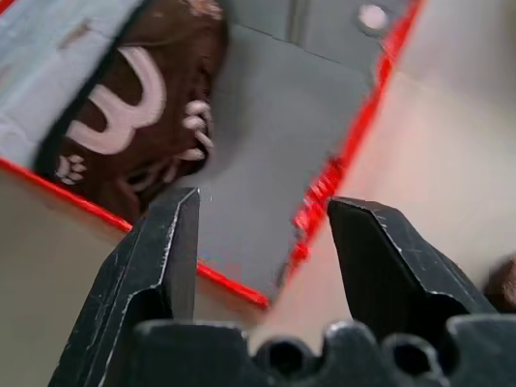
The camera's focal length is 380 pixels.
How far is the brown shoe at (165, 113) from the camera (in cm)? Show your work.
Physical span ≈ 8.0 cm
Opposite edges: (99, 66), (212, 147)
Span in pixels = √((212 − 99)² + (147 − 66)²) = 139 px
Distance from the camera = focal length × physical span / span in pixels = 380 × 8.0 / 139 = 21.9 cm
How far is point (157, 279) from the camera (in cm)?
6.1
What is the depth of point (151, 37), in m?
0.22
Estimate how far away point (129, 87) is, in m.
0.21
